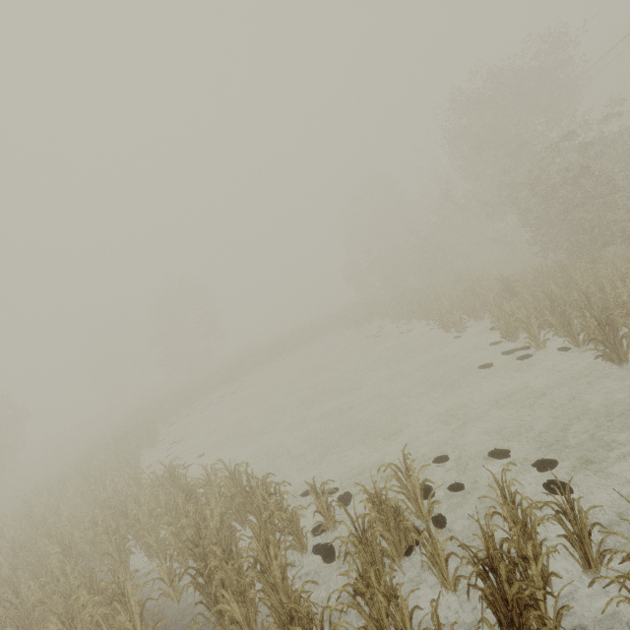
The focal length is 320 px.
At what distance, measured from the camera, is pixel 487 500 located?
6766mm

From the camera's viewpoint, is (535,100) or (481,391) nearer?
(481,391)

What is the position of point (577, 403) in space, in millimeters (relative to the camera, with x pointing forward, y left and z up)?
(8516, -7092, -2382)

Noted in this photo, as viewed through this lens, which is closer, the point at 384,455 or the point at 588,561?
the point at 588,561

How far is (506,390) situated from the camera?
1055 cm

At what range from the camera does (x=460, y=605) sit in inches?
197

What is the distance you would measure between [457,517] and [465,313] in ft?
42.9

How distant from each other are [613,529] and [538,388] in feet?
17.2

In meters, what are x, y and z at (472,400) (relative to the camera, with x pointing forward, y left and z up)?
(10.87, -5.45, -2.94)

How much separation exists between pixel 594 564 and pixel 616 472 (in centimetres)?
255

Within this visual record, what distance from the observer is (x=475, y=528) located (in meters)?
6.25

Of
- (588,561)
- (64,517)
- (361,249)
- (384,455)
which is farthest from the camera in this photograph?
(361,249)

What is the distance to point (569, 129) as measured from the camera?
18547 millimetres

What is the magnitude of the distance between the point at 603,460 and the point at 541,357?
5343 mm

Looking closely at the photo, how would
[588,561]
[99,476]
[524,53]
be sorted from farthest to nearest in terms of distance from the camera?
[524,53] → [99,476] → [588,561]

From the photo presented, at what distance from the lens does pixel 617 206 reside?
14398 mm

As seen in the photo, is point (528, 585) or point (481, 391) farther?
point (481, 391)

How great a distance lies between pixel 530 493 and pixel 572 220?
49.8ft

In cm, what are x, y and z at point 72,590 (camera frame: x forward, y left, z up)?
(784, 604, -685)
